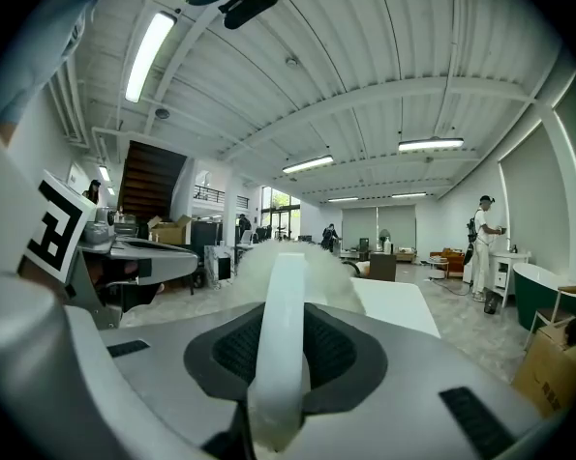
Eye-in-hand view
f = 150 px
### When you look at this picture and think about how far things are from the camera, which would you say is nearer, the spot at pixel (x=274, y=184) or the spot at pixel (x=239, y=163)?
spot at pixel (x=239, y=163)

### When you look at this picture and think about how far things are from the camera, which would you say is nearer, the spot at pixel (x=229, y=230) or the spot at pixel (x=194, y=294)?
spot at pixel (x=194, y=294)

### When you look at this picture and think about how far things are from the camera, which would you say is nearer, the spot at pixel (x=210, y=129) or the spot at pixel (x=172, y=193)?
spot at pixel (x=210, y=129)

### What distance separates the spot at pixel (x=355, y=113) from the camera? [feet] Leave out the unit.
5.8

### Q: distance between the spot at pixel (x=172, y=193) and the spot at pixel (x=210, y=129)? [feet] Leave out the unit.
7.6

